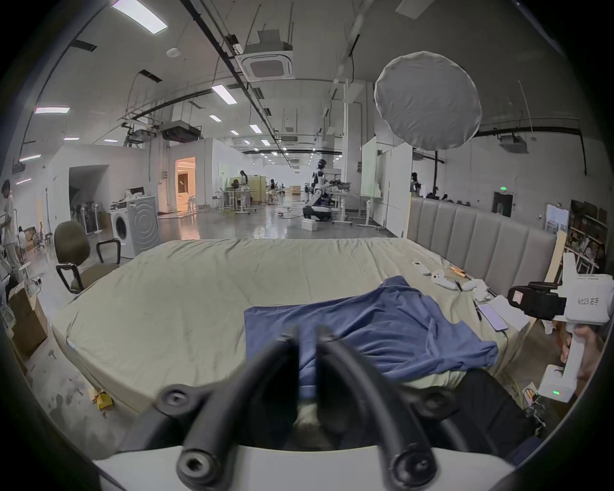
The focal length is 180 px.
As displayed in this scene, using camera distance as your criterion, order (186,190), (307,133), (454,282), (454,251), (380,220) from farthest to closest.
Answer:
(307,133) → (186,190) → (380,220) → (454,251) → (454,282)

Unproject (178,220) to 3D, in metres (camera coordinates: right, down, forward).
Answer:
(-3.980, -0.796, 4.719)

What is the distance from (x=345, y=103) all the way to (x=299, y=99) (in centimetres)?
214.7

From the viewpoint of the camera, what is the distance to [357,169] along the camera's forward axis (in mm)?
5739

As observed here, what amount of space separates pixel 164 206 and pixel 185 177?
149.1 centimetres

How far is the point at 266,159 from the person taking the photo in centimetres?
716.1

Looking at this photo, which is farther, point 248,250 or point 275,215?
point 275,215

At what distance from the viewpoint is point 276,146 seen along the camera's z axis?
281.33 inches

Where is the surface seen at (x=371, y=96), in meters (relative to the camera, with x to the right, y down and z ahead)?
(2.305, -5.387, 4.793)

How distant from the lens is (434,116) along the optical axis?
892mm

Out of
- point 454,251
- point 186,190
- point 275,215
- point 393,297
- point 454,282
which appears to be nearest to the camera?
point 393,297

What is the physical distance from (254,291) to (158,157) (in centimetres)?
811.0

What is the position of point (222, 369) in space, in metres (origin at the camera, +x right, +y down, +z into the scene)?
(-0.184, 0.267, 0.309)

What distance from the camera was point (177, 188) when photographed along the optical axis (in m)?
5.990

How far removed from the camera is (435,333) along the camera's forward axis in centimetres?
38.1

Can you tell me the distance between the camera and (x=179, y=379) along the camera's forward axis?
0.831ft

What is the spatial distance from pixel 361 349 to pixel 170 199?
8.355 meters

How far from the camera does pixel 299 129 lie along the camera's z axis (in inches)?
282.43

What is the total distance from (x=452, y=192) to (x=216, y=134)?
38.610ft

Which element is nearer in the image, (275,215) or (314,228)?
(314,228)

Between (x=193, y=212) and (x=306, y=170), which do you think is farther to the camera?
(x=306, y=170)

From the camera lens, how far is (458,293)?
1.907ft

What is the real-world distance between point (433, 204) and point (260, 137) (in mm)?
8002
